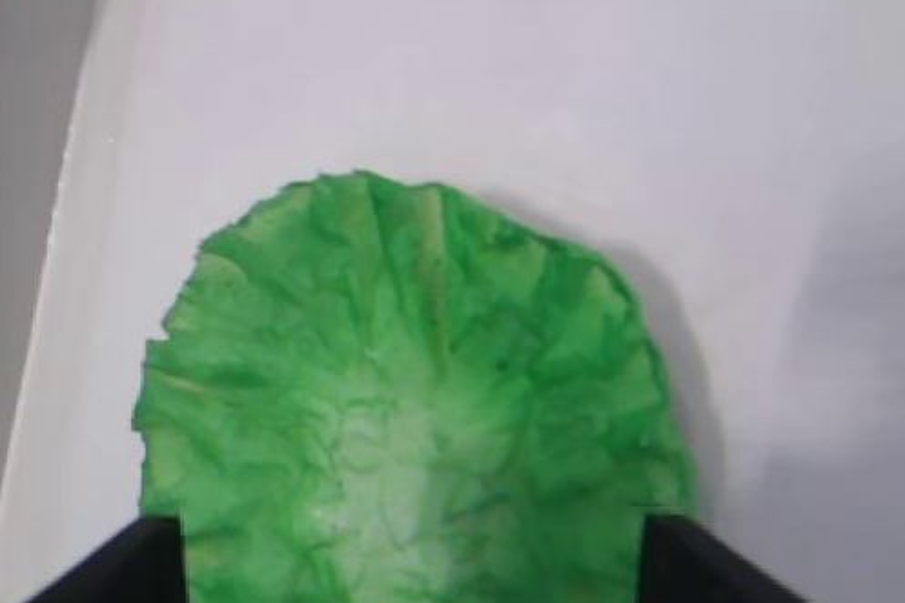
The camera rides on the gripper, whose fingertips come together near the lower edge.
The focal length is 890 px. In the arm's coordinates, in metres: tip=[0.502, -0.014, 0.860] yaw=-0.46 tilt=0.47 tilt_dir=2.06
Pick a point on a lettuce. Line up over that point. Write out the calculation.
Lettuce: pixel (408, 538)
Spot straight below the gripper: (516, 490)
Gap right in the image ≈ -0.023 m
Gap up in the image ≈ -0.012 m
Image right, in the arm's axes = (cos(yaw), sin(yaw)) = (cos(-0.46), sin(-0.46)) = (0.896, -0.444)
Image up, in the arm's axes = (-sin(yaw), cos(yaw)) = (0.444, 0.896)
Move = gap right × image right + gap up × image up = -0.023 × (0.896, -0.444) + (-0.012) × (0.444, 0.896) = (-0.026, -0.001) m
New position = tip + move = (0.502, -0.014) + (-0.026, -0.001) = (0.476, -0.015) m
Distance to move = √((-0.026)² + (-0.001)²) = 0.026 m
Lined up already (within 0.02 m)? 0.026 ≥ 0.02, so no
